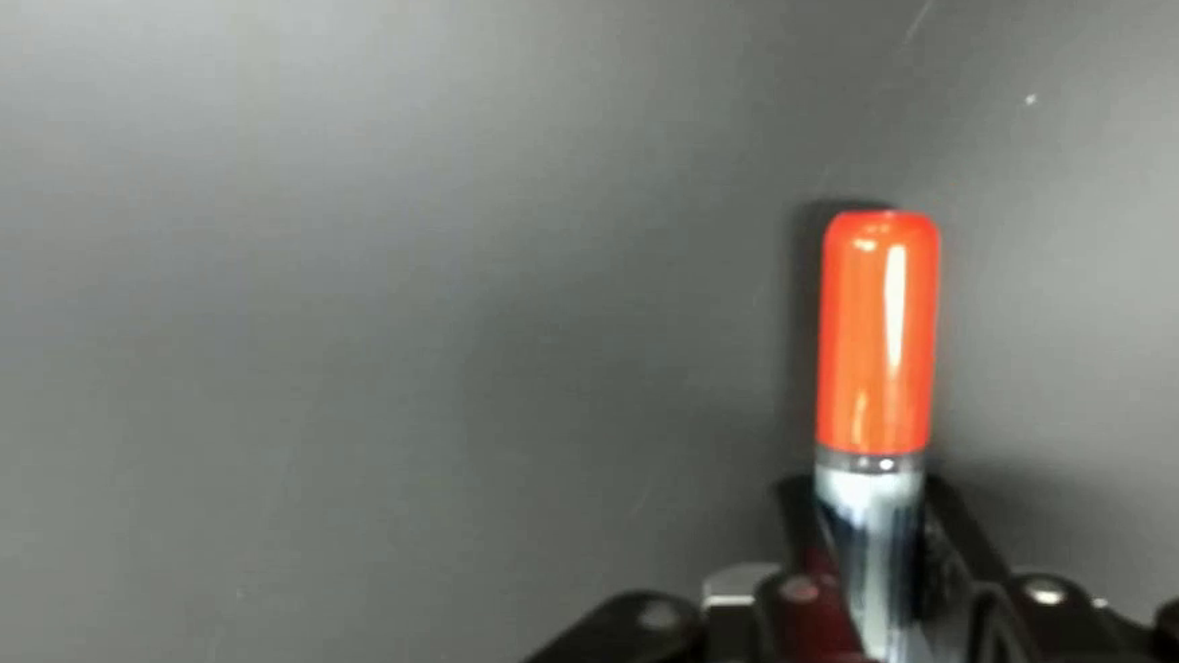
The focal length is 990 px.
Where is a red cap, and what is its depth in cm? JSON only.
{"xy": [882, 242], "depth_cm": 14.7}
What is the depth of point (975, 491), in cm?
17.6
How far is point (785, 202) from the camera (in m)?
0.162
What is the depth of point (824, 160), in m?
0.160
